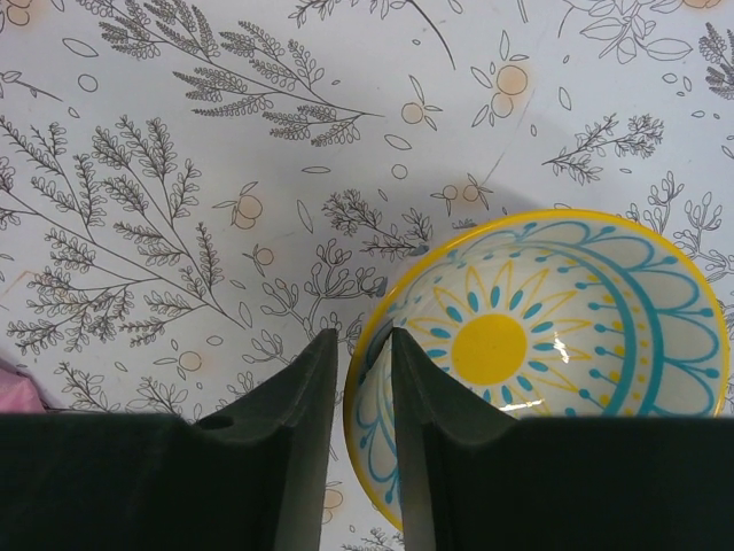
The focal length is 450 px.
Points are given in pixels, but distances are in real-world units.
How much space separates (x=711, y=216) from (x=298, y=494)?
0.742 feet

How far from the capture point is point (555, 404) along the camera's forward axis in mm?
182

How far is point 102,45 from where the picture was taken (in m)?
0.155

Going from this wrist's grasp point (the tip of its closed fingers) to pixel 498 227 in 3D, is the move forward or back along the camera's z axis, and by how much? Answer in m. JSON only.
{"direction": "back", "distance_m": 0.031}

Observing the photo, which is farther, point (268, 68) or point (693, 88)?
point (693, 88)

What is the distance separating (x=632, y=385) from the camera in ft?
0.539

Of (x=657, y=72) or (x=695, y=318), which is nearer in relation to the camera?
(x=695, y=318)

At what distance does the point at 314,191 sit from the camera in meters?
0.177

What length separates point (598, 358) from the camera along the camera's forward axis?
0.173 metres

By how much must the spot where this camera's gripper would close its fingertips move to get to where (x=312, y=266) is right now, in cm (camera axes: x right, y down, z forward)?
(-2.1, -2.5, 3.6)

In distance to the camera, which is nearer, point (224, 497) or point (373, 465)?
point (224, 497)

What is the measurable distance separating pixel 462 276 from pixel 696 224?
0.412 feet

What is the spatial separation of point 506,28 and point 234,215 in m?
0.127

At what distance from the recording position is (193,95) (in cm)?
16.3

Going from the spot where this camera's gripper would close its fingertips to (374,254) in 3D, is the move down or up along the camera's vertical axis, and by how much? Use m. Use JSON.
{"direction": "up", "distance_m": 0.030}

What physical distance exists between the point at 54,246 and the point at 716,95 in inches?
10.88

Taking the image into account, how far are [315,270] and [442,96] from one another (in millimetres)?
85

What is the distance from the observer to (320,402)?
95 mm

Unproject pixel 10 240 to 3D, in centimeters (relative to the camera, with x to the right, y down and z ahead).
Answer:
(-13.3, -1.5, 16.6)

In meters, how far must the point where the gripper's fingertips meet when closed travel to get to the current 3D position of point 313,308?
0.046

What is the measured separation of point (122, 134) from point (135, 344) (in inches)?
3.22

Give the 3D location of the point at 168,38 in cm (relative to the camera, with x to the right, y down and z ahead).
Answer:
(-7.0, -8.5, 15.7)

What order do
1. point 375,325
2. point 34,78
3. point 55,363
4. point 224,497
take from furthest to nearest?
point 55,363, point 34,78, point 375,325, point 224,497

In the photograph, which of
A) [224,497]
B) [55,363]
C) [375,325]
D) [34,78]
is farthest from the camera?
[55,363]

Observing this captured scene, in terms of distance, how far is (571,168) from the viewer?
0.189 metres

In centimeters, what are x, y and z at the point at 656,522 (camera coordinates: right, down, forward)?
(1.9, 1.6, 2.9)

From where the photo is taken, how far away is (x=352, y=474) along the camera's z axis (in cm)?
21.2
